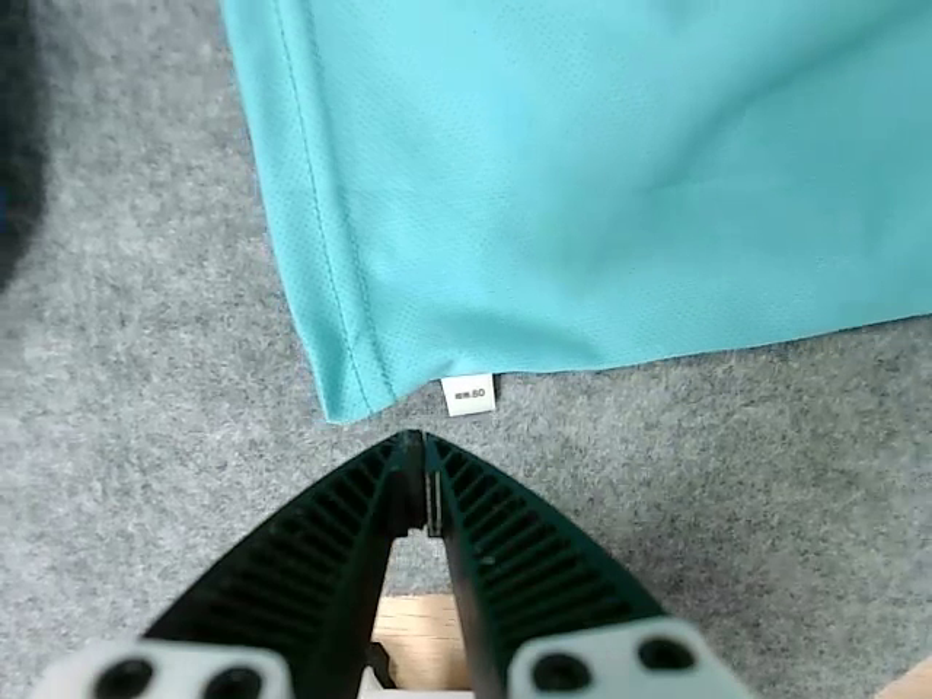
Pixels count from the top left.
Edge to edge, the small white tag seen at [471, 393] spans 14 millimeters.
The distance from the cloth seen at [513, 185] to the small white tag seen at [471, 393] is 61 millimeters.
The small white tag seen at [471, 393] has a depth from the camera of 193 millimeters.
